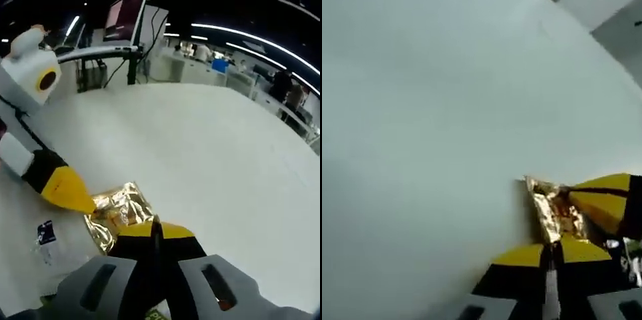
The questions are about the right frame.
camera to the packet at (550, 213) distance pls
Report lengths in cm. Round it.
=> 14 cm.
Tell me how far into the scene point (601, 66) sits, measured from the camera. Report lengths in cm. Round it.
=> 55 cm.
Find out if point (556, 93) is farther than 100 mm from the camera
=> Yes.
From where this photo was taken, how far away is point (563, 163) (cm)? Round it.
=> 19 cm.
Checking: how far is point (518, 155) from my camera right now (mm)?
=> 165 mm.
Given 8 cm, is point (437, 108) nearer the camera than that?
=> No.
